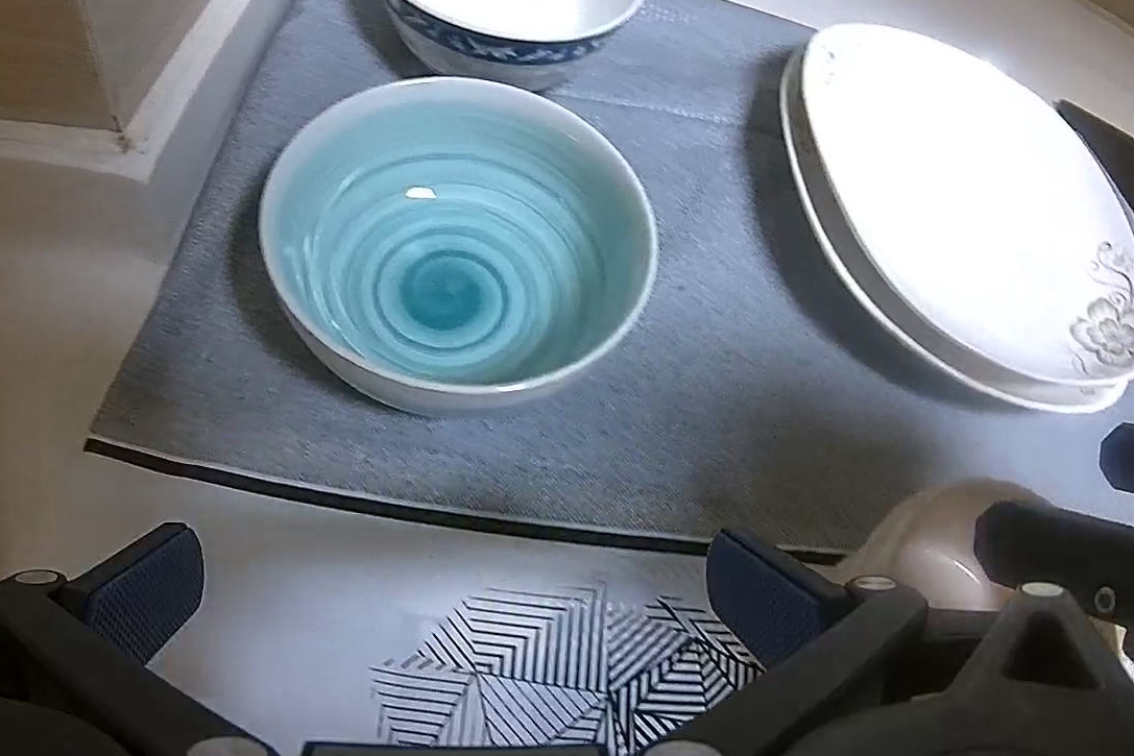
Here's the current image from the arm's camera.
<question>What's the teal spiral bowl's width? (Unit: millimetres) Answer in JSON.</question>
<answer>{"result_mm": 129}</answer>
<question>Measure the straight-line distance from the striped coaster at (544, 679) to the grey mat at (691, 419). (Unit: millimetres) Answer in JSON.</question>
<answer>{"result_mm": 108}</answer>
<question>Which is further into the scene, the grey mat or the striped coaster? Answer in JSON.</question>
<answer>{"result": "grey mat"}</answer>
